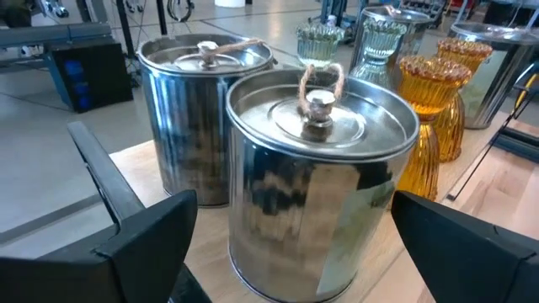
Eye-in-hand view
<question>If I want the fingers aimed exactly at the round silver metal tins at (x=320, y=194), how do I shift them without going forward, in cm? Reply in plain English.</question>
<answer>The alignment correction needed for the round silver metal tins at (x=320, y=194) in the gripper's frame is 0.7 centimetres to the right and 0.8 centimetres up.</answer>
